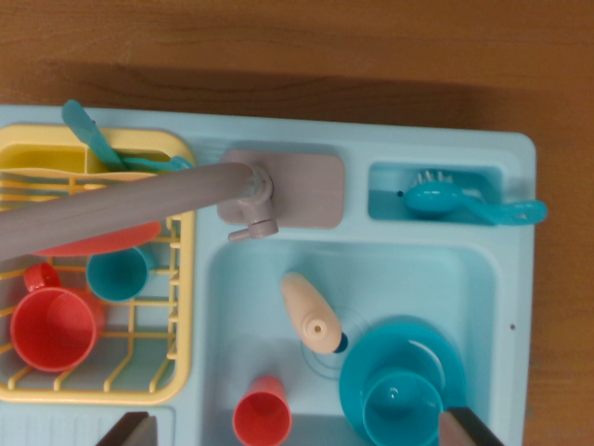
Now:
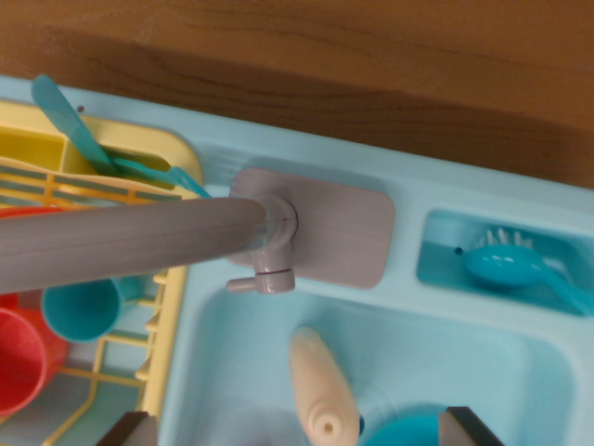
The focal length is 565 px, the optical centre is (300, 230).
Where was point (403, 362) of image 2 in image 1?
[371, 287]
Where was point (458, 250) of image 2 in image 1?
[400, 193]
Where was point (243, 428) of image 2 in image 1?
[254, 357]
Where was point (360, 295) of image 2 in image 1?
[328, 234]
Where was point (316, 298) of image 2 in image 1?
[296, 248]
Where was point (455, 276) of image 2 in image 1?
[399, 213]
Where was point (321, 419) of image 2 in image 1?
[311, 324]
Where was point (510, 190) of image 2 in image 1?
[429, 140]
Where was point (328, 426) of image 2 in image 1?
[317, 328]
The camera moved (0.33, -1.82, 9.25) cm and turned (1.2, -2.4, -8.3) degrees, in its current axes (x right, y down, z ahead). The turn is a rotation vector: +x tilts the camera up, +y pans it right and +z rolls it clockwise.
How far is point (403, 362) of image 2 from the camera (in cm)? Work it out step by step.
In image 1: (371, 287)
Lens distortion: small
Corrected for the turn = (371, 287) rotated by (-1.2, 2.4, 8.3) degrees = (385, 311)
Shift in y = 311 - 362 = -51 px
Pixels from centre = 311 - 230 = 81 px
Depth = (focal length * move down - pixels from centre * move ahead) / shift = (565 * (-1.82) - 81 * 9.25) / (-51) = (-1028.3 - 749.25) / (-51) = -1777.55 / (-51) = 34.9 cm
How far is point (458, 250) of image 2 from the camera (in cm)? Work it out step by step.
In image 1: (400, 193)
Lens distortion: small
Corrected for the turn = (400, 193) rotated by (-1.2, 2.4, 8.3) degrees = (428, 221)
Shift in x = 428 - 458 = -30 px
Pixels from centre = 428 - 300 = 128 px
Depth = (focal length * move right - pixels from centre * move ahead) / shift = (565 * 0.33 - 128 * 9.25) / (-30) = (186.45 - 1184) / (-30) = -997.55 / (-30) = 33.3 cm
